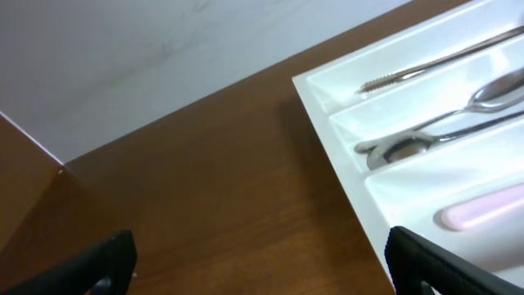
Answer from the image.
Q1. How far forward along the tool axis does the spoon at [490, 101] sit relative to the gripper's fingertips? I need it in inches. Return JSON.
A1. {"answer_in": 8.1}

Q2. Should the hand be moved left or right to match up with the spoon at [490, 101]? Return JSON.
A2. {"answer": "right"}

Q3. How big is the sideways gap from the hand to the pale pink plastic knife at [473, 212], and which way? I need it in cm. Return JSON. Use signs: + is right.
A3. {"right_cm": 17.3}

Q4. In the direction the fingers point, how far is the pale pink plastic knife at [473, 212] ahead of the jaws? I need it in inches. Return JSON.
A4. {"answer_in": 3.9}

